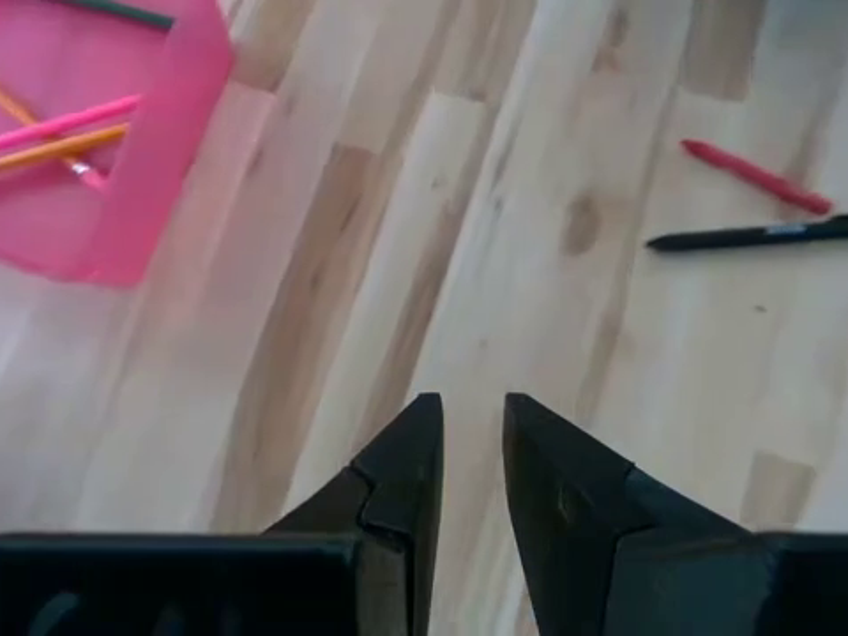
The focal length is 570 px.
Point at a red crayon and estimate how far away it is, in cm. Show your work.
Location: (762, 177)
Edge pixels: (685, 139), (828, 211)
Apparent size = sqrt((828 - 685)^2 + (211 - 139)^2) = 160 px
Real size: about 8.7 cm
Depth = focal length * real size / apparent size = 570 * 8.7 / 160 = 31.0 cm
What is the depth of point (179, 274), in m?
0.328
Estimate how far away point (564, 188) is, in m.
0.326
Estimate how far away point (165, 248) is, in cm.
33.2
